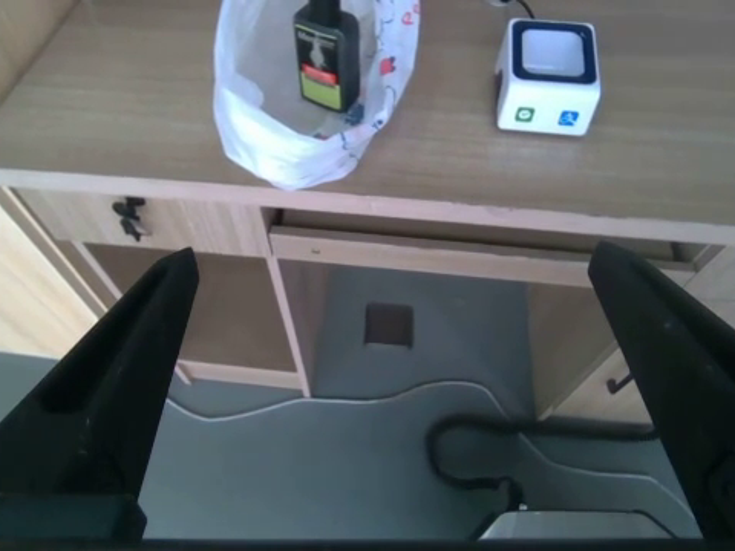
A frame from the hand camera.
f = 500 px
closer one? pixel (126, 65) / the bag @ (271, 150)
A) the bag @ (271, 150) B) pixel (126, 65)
A
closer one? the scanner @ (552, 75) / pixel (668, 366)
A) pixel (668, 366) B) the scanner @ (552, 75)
A
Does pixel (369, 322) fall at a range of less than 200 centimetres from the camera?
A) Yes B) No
A
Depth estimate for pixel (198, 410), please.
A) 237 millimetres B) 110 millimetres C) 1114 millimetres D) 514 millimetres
C
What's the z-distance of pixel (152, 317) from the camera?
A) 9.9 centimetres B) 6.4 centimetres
A
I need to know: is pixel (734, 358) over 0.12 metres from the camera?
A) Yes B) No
B
